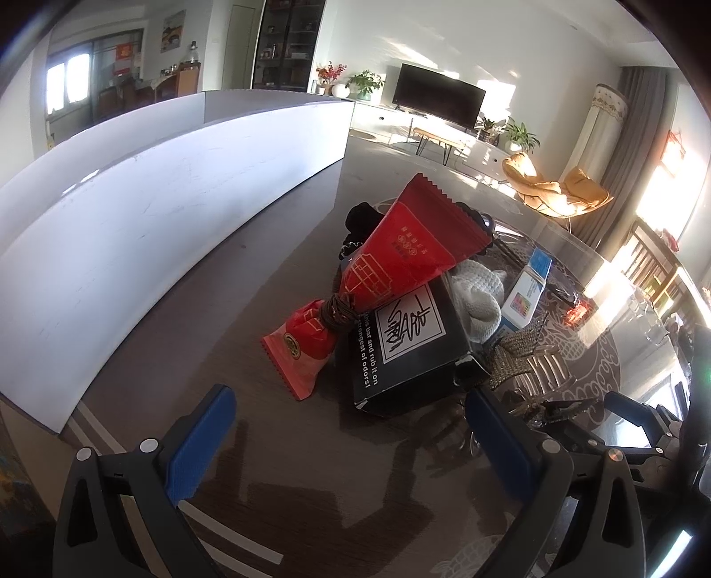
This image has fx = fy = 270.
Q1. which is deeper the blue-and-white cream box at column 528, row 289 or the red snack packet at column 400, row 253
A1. Between the red snack packet at column 400, row 253 and the blue-and-white cream box at column 528, row 289, the one that lies farther from the camera is the blue-and-white cream box.

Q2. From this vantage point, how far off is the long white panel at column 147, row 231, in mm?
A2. The z-distance from the camera to the long white panel at column 147, row 231 is 120 mm.

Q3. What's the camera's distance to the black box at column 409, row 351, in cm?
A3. The black box at column 409, row 351 is at a depth of 10.4 cm.

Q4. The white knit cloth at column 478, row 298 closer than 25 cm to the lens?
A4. yep

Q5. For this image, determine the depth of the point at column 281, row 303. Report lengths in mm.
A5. Measured from the camera, the point at column 281, row 303 is 171 mm away.

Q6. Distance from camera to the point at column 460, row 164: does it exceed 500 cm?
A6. nope

